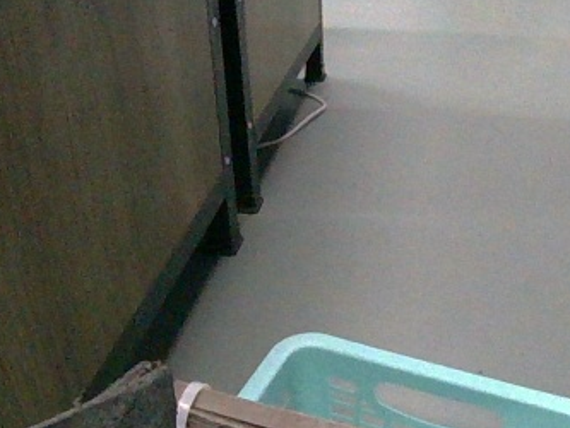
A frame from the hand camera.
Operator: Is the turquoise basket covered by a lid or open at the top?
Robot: Open at the top
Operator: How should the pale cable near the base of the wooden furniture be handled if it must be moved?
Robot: Grasp it gently and guide it aside without pulling hard, as its far end may be attached to something.
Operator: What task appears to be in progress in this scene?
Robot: The device appears to be approaching a plastic basket, possibly to pick it up or place something in it, although the exact task is not clear.
Operator: How far does point <115, 291> sit from the wooden cabinet near <17, 107>?
Robot: 22.4 cm.
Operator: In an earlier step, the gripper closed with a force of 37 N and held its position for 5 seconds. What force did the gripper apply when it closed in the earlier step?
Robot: The gripper applied a force of 37 N.
